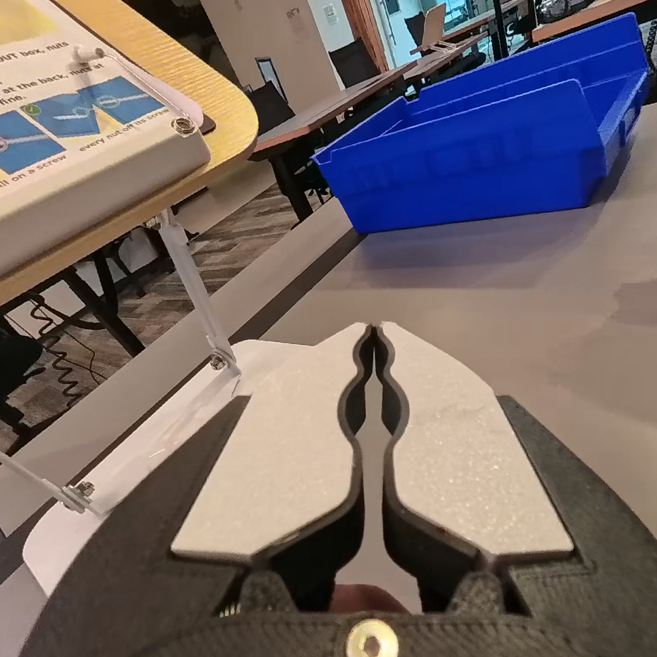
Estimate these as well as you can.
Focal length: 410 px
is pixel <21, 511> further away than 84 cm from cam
nope

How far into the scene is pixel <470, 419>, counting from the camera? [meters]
That's 0.084 m.

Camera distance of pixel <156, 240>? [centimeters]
Somewhere near 455.9 cm.

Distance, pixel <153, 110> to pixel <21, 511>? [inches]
Estimated: 12.5 in.

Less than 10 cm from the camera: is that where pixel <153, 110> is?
nope

